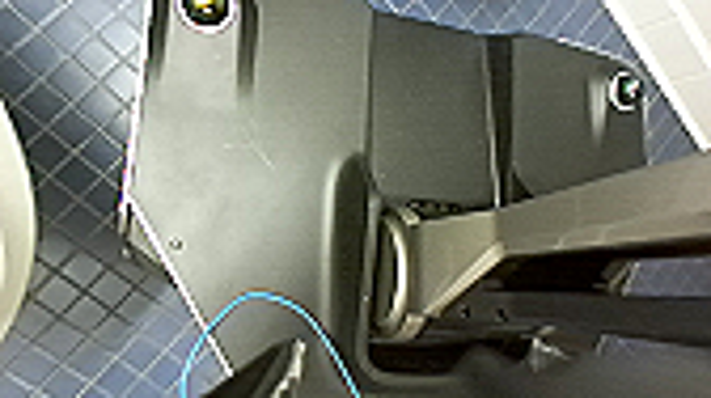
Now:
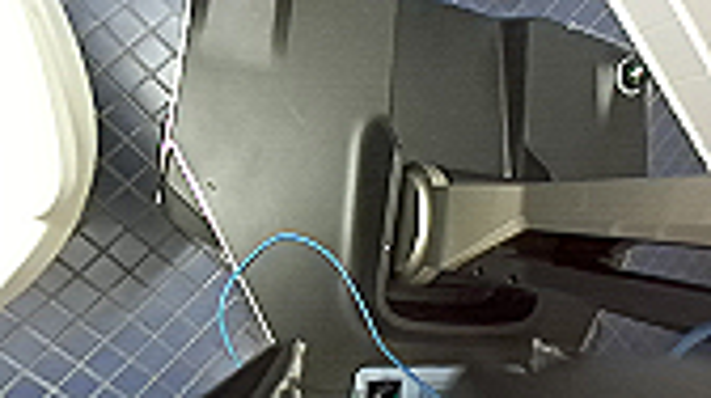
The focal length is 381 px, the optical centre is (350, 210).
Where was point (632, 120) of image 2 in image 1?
[629, 136]
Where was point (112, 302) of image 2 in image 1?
[97, 344]
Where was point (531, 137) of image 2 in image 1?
[518, 161]
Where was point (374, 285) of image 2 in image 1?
[354, 341]
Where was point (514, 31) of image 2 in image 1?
[500, 48]
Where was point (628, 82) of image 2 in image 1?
[623, 98]
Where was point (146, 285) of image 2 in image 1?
[130, 324]
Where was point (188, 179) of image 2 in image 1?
[150, 239]
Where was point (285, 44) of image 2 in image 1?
[251, 84]
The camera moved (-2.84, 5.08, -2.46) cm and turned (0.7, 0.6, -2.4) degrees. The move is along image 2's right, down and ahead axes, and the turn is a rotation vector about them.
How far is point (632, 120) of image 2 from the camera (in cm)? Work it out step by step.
Match in image 1: (629, 136)
Lens distortion: small
Corrected for the turn = (629, 136) rotated by (-0.7, -0.6, 2.4) degrees = (625, 153)
Parallax in y = 153 - 120 = 33 px
Pixels from centre = 153 - 210 = -57 px
Depth = (focal length * move down - pixels from centre * move ahead) / parallax = (381 * 5.08 - (-57) * (-2.46)) / 33 = (1935.48 - 140.22) / 33 = 1795.26 / 33 = 54.4 cm
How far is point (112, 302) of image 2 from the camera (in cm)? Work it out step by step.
Match in image 1: (97, 344)
Lens distortion: small
Corrected for the turn = (97, 344) rotated by (-0.7, -0.6, 2.4) degrees = (85, 339)
Parallax in y = 339 - 302 = 37 px
Pixels from centre = 339 - 210 = 129 px
Depth = (focal length * move down - pixels from centre * move ahead) / parallax = (381 * 5.08 - 129 * (-2.46)) / 37 = (1935.48 - (-317.34)) / 37 = 2252.82 / 37 = 60.9 cm
